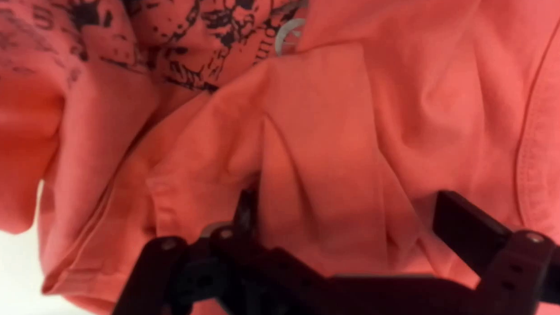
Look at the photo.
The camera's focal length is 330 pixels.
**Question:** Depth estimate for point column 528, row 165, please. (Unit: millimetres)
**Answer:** around 151 mm

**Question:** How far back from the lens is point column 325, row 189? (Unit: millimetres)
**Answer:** around 147 mm

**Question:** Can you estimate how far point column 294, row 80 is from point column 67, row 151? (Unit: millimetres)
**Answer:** around 100 mm

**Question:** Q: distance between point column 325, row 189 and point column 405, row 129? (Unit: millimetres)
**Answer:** around 46 mm

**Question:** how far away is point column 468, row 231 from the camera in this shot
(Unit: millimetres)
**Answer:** around 131 mm

